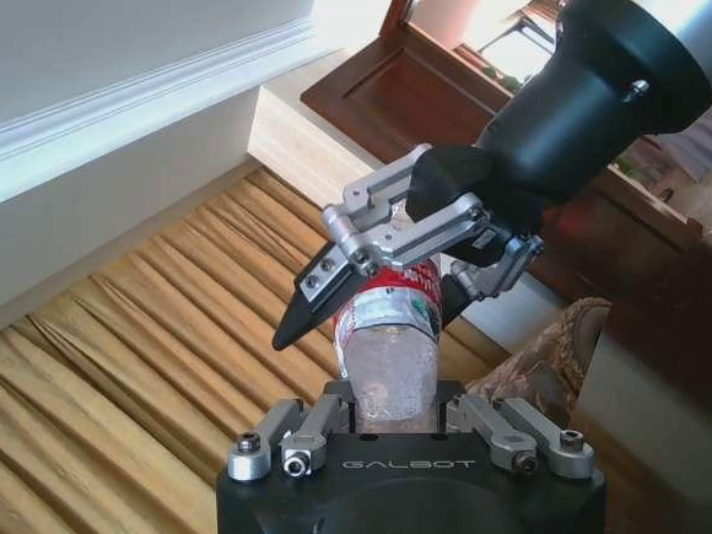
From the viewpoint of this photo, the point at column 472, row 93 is 2.42 m away.
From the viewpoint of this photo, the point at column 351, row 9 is 2.67 m away.
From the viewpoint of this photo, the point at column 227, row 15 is 2.18 m away.
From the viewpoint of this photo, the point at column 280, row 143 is 2.46 m away.
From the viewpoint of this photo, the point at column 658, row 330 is 0.59 m away.
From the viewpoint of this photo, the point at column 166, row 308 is 2.42 m away.
